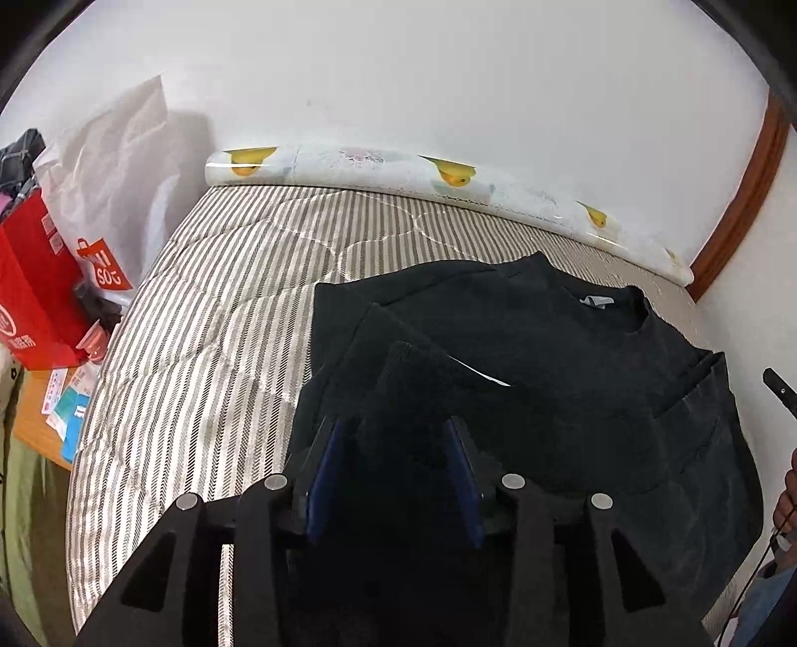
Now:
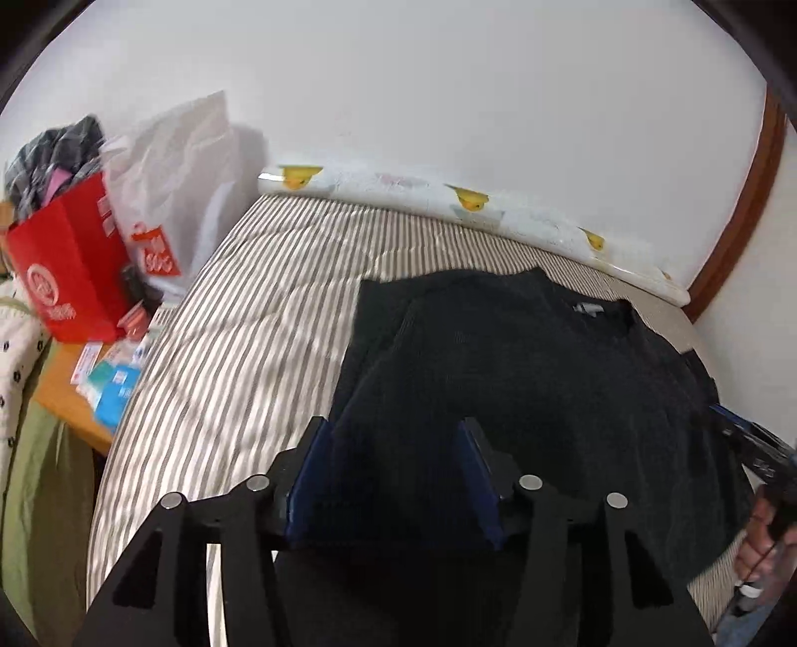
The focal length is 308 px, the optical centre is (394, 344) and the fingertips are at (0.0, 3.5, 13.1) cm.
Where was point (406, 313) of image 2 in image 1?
[380, 322]
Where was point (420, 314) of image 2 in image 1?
[401, 321]
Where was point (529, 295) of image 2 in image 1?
[531, 289]
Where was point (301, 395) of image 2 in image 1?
[248, 447]
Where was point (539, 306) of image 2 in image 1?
[543, 300]
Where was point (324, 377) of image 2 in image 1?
[275, 424]
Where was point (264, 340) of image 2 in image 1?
[204, 375]
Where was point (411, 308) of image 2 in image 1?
[387, 316]
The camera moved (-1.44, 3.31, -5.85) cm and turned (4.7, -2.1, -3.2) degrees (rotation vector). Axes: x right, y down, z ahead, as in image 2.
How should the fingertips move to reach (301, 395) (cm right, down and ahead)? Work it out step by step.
In image 1: (248, 447)
Lens distortion: too large to triangulate
Depth: about 20.3 cm
Right of the camera: about -6.4 cm
Down from the camera: about 3.5 cm
Offset = (right, down, depth) - fingertips = (-6.4, 3.5, 20.3) - (0.0, 3.5, 13.1) = (-6.4, 0.0, 7.2) cm
Is that point where the fingertips would close? no
